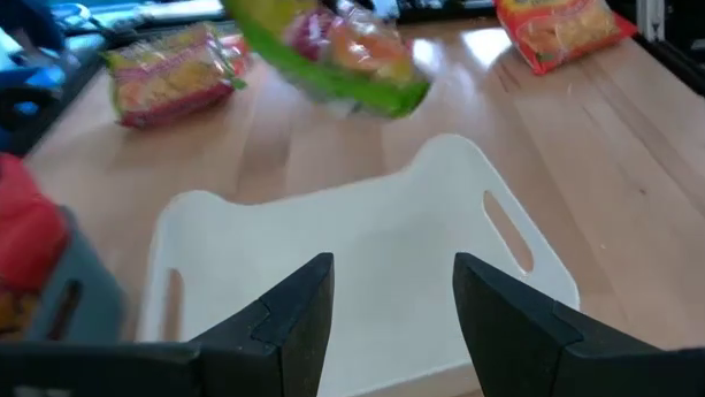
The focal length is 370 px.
between point <659, 55> and the tray at <366, 261> which is further from camera
(a) point <659, 55> (b) the tray at <366, 261>
a
Work out how far point <615, 136> is from the camera's viewpoint.
(a) 0.161 metres (b) 0.348 metres (c) 0.753 metres
b
Need the closer of point <190, 153> and point <682, 310> to the camera.
(a) point <190, 153> (b) point <682, 310>
b
Depth estimate for point <107, 189>, please.
(a) 0.174 metres (b) 0.737 metres (c) 1.518 metres (d) 0.357 metres
d
What's the distance from my viewpoint to point <339, 314>?
(a) 0.251 metres (b) 0.135 metres
a
Point <526, 47> — depth?
(a) 0.436 metres (b) 0.841 metres
a
How long would a straight line from the tray at <366, 261> to point <526, 47> be?
(a) 0.053 metres (b) 0.098 metres (c) 0.337 metres (d) 0.182 metres
c
